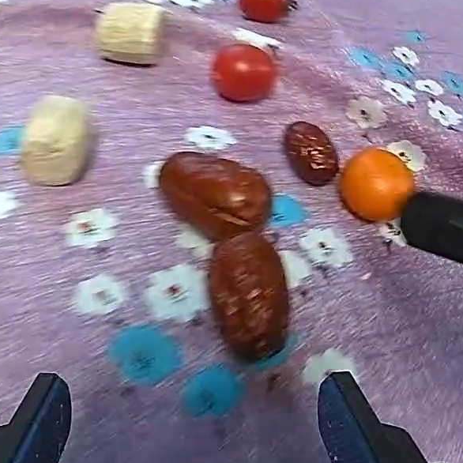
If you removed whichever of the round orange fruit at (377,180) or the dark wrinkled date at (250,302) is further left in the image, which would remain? the round orange fruit
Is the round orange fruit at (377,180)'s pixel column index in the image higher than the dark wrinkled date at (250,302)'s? yes
